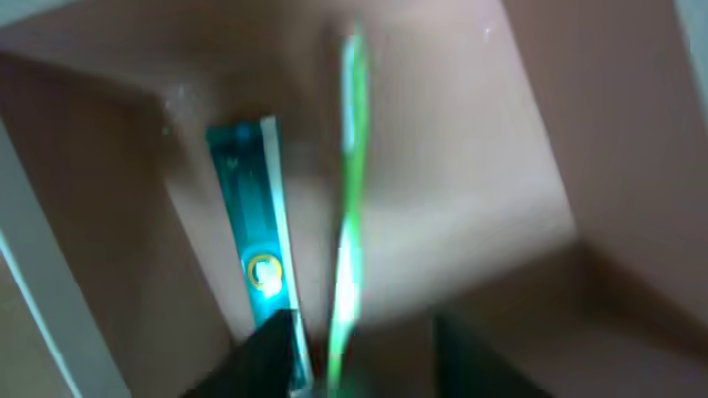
Do the gripper's fingertips sit more than 51 millimeters away from the teal tube at pixel <252, 222>, measured in a straight line? Answer yes or no. yes
To move the blurred green toothbrush at pixel <352, 188> onto the spot where the teal tube at pixel <252, 222> is, which way and how far in camera left/right, up/down and forward/back? No need to be exact. left by 44 millimeters; down by 16 millimeters; back by 15 millimeters
